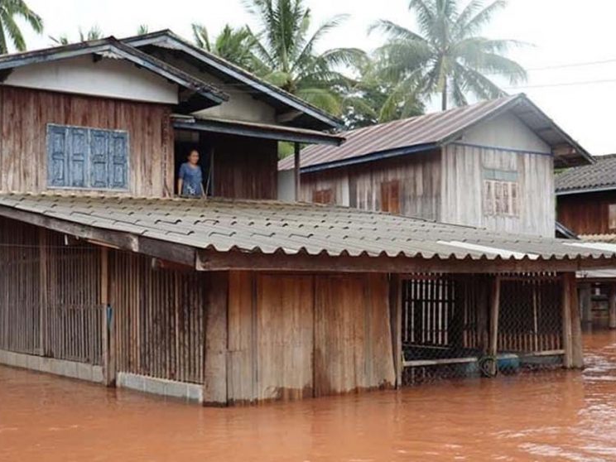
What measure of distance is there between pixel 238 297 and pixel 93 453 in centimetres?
308

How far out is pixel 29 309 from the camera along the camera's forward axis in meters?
14.9

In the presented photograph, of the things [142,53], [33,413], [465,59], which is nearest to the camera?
[33,413]

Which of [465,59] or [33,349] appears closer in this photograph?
[33,349]

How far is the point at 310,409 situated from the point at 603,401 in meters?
4.03

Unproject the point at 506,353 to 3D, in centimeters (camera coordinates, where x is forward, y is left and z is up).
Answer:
(1521, -333, -207)

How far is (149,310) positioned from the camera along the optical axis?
1192 centimetres

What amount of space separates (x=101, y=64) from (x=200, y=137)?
301 centimetres

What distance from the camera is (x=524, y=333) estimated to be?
51.3ft

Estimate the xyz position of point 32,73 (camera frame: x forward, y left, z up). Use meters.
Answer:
(14.91, 4.68, 2.69)

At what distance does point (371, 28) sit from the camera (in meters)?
35.2

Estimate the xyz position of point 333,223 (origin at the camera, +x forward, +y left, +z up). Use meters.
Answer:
(14.03, -0.39, 0.12)

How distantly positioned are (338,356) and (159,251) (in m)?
3.24

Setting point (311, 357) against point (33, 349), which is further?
point (33, 349)

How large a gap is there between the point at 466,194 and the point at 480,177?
2.21ft

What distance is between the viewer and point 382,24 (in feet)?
116

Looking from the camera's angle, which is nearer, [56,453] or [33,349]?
[56,453]

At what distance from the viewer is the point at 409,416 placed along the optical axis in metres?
10.6

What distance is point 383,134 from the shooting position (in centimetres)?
2298

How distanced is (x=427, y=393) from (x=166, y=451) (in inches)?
196

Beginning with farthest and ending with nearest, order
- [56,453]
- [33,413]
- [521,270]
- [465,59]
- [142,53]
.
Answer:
1. [465,59]
2. [142,53]
3. [521,270]
4. [33,413]
5. [56,453]

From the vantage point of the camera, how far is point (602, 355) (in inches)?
743

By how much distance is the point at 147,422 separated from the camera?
32.7 ft
